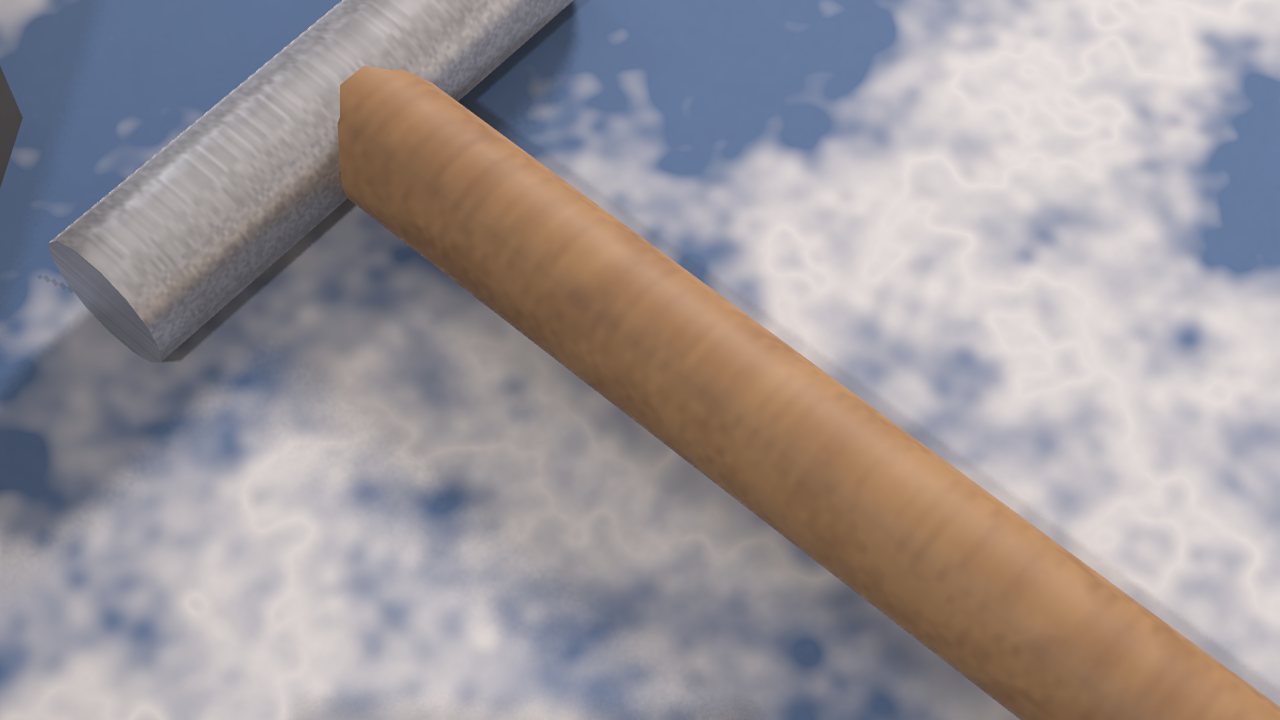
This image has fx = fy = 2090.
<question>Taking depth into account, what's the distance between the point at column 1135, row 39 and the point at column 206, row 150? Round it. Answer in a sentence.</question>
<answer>The distance separating the point at column 1135, row 39 and the point at column 206, row 150 is roughly 17 centimeters.</answer>
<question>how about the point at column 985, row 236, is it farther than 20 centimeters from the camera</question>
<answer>Yep.</answer>
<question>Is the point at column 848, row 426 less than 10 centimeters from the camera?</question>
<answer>Nope.</answer>
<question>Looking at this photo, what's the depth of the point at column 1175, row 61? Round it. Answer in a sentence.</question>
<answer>The point at column 1175, row 61 sits 39 centimeters from the camera.</answer>
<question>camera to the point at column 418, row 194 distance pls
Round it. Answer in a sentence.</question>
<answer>Measured from the camera, the point at column 418, row 194 is 35 centimeters away.</answer>
